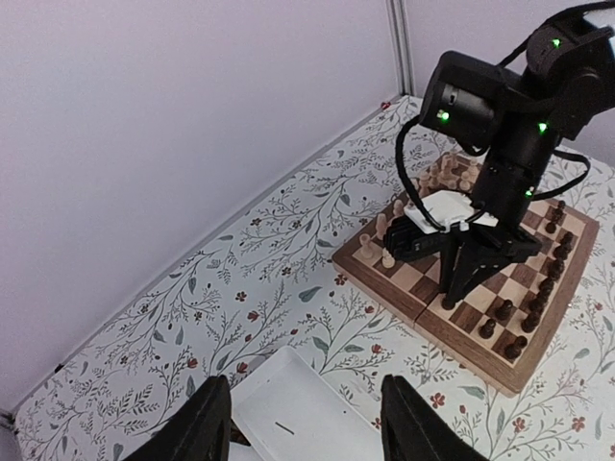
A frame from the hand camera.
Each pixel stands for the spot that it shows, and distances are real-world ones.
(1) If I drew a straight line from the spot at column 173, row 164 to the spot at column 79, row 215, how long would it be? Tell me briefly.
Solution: Estimated: 16.8 cm.
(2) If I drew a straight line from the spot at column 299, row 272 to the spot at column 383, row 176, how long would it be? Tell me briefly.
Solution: Estimated: 22.9 cm.
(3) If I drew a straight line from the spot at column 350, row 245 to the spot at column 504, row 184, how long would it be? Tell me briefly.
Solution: Estimated: 23.0 cm.
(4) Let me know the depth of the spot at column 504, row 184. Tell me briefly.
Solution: Approximately 24.0 cm.
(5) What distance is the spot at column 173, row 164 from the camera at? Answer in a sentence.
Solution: The depth is 48.2 cm.
